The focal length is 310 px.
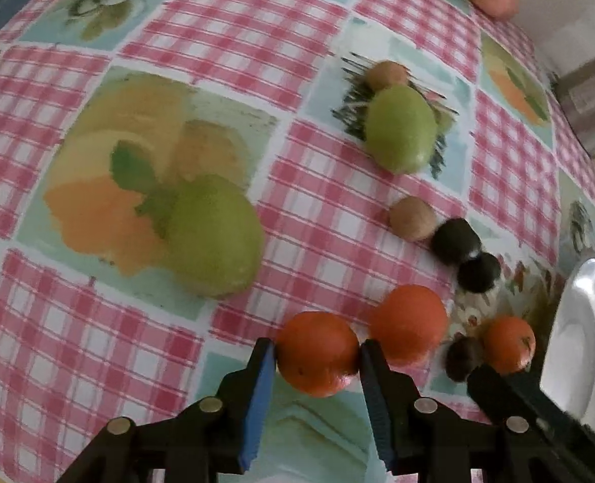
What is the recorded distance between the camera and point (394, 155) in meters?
0.148

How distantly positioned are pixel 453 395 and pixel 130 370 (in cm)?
18.1

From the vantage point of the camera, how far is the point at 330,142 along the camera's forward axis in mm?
167

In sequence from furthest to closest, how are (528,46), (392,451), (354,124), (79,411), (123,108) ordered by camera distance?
(528,46) > (354,124) > (123,108) > (79,411) > (392,451)

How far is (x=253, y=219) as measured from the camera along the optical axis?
12.2 cm

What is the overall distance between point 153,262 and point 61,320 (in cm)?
5.7

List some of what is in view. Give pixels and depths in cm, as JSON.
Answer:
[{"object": "tabletop", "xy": [227, 19], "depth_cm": 16.7}, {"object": "orange", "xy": [317, 352], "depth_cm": 11.0}]

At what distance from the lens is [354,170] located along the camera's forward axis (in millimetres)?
167

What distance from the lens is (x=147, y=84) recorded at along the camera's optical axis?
0.147 metres

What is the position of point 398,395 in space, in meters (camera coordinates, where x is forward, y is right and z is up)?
(0.079, 0.029, -0.044)

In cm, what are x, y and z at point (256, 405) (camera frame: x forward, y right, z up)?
(7.9, -1.2, -4.6)

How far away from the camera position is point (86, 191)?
5.12 inches

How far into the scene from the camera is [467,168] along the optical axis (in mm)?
190

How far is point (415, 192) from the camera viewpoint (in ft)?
0.571

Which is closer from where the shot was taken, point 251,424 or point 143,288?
point 251,424

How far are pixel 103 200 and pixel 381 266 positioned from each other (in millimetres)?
148

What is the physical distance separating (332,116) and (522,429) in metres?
0.173

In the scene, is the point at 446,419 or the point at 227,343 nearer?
the point at 446,419
